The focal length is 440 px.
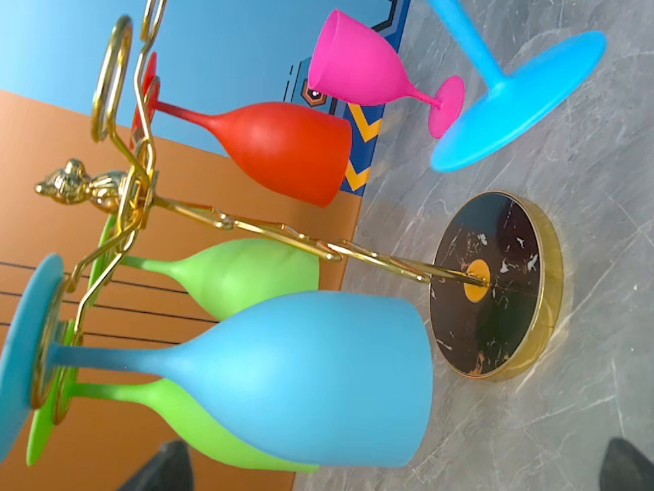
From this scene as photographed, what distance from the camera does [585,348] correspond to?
0.286 m

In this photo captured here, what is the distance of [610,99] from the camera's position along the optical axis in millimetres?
298

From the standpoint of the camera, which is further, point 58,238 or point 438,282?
point 58,238

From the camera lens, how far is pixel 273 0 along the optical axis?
69.4 centimetres

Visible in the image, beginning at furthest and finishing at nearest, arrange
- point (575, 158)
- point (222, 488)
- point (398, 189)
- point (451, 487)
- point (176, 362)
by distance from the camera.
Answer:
point (222, 488) → point (398, 189) → point (451, 487) → point (575, 158) → point (176, 362)

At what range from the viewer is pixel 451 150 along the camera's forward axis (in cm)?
16.9

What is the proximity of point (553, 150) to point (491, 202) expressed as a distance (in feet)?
0.221

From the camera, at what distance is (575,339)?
295 mm

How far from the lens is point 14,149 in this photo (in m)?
0.636

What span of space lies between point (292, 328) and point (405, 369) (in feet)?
0.184

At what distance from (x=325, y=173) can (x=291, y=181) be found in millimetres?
31

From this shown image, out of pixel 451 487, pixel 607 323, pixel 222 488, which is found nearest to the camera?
pixel 607 323

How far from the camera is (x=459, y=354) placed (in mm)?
385

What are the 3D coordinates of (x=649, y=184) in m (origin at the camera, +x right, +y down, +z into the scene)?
(0.212, -0.037, 0.259)

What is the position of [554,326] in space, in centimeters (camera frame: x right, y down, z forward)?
(17.1, 5.6, 31.4)

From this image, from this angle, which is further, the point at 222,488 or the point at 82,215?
the point at 222,488

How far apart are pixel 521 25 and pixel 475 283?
0.252 m

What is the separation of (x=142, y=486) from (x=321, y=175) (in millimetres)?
323

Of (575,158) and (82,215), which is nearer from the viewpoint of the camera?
(575,158)

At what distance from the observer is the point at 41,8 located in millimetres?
624

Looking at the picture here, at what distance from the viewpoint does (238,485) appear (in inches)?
31.21

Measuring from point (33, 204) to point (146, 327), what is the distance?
0.212 m

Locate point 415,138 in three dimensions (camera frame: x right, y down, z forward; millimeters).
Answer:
(124, -139, 594)
